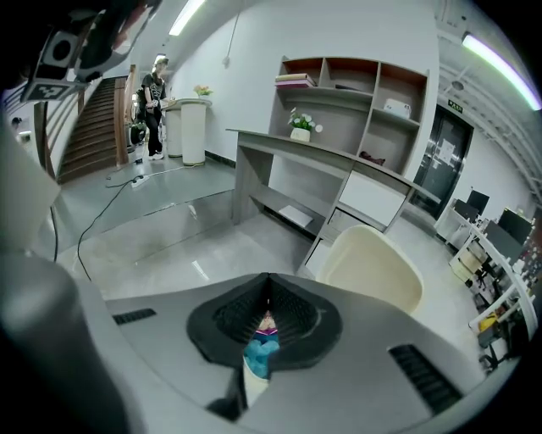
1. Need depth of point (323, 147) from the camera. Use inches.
~15.4 in
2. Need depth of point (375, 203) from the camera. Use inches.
~14.4 in
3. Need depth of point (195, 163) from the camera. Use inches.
~55.7 in
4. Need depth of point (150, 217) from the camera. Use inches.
~23.1 in
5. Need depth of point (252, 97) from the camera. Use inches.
~38.0 in
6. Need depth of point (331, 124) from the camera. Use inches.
~26.6 in
